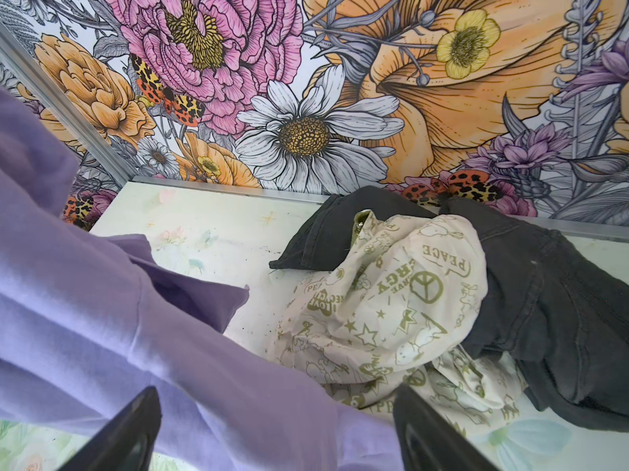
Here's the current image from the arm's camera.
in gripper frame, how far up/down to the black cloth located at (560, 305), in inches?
2.8 inches down
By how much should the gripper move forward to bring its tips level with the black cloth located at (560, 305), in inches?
Around 5.4 inches
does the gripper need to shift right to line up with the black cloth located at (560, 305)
Yes
